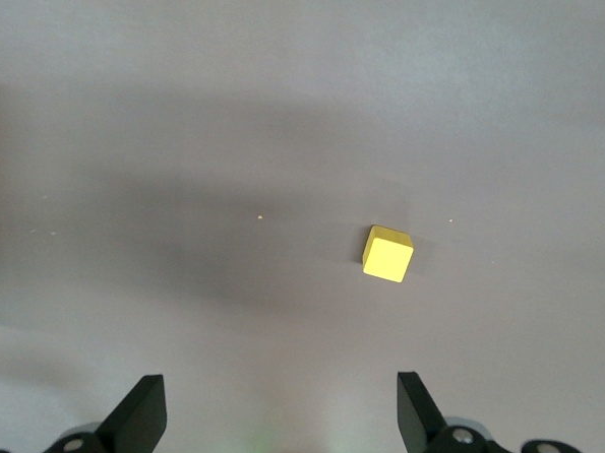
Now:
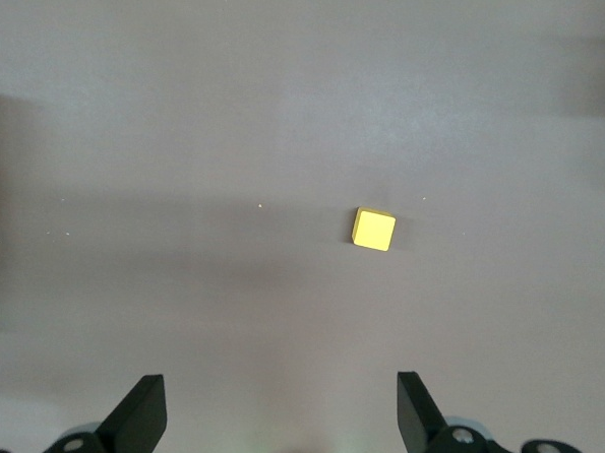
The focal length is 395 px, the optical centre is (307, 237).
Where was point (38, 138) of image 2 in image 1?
[12, 127]
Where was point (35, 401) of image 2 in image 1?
[36, 388]
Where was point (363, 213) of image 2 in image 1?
[376, 240]
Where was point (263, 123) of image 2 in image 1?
[265, 122]
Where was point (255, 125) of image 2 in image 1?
[256, 124]
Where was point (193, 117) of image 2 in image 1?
[183, 111]
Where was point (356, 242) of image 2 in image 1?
[366, 270]
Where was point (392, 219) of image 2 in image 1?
[410, 249]
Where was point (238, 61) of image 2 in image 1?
[235, 45]
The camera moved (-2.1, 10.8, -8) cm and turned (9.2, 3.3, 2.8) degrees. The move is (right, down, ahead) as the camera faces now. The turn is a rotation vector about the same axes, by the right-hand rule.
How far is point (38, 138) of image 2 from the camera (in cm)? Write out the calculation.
Same point in image 1: (12, 127)
Lens distortion: small
Without the rotation = (12, 127) rotated by (-9.2, -3.3, -2.8) degrees = (-19, 205)
Disparity in y = 205 − 138 = 67 px
Pixels from centre = 205 − 237 = -32 px
Depth = (focal length × move down − pixels from centre × move ahead) ÷ disparity = (395 × 10.8 − (-32) × (-8)) ÷ 67 = (4266 − 256) ÷ 67 = 4010 ÷ 67 = 59.9 cm
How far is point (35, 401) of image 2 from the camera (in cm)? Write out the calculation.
Same point in image 1: (36, 388)
Lens distortion: small
Without the rotation = (36, 388) rotated by (-9.2, -3.3, -2.8) degrees = (-14, 491)
Disparity in y = 491 − 401 = 90 px
Pixels from centre = 491 − 237 = 254 px
Depth = (focal length × move down − pixels from centre × move ahead) ÷ disparity = (395 × 10.8 − 254 × (-8)) ÷ 90 = (4266 − (-2032)) ÷ 90 = 6298 ÷ 90 = 70.0 cm
